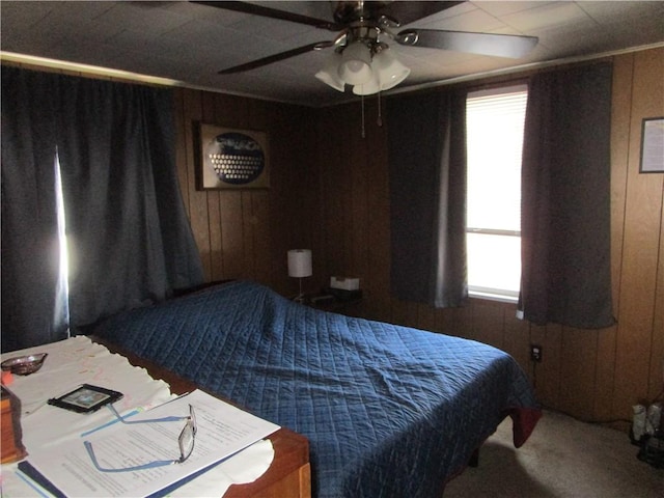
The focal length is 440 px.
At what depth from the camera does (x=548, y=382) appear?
297 cm

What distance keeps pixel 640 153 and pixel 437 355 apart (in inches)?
66.1

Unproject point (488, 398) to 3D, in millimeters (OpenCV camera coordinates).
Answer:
(731, 702, 2051)

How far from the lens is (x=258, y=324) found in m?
2.81

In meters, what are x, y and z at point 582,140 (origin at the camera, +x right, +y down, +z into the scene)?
(1.52, -0.66, 2.65)

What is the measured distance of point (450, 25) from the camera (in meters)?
2.03

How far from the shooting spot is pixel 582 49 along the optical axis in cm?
247

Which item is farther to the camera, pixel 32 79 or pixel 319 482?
pixel 32 79

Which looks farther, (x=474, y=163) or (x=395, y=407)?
(x=474, y=163)

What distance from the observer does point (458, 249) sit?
126 inches

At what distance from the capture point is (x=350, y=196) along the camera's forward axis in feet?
12.7

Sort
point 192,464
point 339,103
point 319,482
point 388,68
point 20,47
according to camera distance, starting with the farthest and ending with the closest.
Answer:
point 339,103 > point 20,47 > point 388,68 > point 319,482 > point 192,464

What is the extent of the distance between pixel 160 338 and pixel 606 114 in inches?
113

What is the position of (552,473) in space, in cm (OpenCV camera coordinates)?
(116, 119, 231)

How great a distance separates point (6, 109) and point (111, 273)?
104cm

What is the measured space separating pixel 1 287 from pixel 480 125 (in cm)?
313

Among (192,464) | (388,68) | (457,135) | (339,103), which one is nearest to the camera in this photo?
(192,464)

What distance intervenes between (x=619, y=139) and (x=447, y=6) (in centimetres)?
188

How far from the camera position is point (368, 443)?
1.49 meters

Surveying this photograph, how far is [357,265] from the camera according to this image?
391 cm

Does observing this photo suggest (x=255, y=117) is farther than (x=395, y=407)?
Yes

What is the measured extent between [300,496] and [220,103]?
2911mm

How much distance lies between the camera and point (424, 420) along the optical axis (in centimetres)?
167
